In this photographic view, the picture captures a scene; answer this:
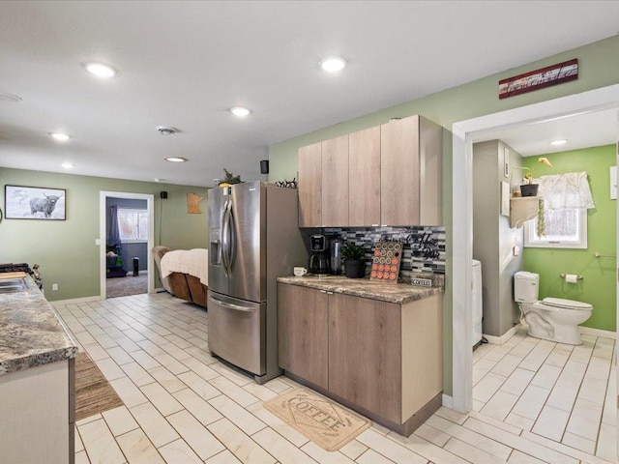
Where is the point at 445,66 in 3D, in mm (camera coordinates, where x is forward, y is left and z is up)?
(2094, -897, 1095)

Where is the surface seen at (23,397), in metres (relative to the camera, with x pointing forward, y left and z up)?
(1.01, 0.91, -0.53)

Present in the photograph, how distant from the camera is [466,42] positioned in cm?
183

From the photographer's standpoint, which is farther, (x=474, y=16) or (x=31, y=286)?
(x=31, y=286)

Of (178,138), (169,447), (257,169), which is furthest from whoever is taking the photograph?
(257,169)

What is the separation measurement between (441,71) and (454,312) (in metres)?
1.73

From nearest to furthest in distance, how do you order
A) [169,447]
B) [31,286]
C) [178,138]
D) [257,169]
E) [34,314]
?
[34,314], [169,447], [31,286], [178,138], [257,169]

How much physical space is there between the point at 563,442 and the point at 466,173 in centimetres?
185

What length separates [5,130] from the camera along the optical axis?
3.34 m

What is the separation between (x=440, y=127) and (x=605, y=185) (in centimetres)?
310

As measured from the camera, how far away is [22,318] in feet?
4.74

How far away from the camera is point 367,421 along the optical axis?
2227 millimetres

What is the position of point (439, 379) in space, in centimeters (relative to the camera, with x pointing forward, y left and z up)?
(241, -99, -112)

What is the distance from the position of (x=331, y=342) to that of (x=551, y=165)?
403 cm

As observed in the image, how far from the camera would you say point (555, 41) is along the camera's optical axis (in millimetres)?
1815

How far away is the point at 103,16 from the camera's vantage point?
1.59 metres

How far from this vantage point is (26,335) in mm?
1201

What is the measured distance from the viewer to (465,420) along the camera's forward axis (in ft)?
7.41

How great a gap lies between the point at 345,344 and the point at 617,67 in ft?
7.66

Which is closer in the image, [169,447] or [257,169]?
[169,447]

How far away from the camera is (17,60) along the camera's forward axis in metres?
1.99

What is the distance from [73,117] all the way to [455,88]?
3378mm

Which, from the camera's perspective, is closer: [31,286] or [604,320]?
[31,286]
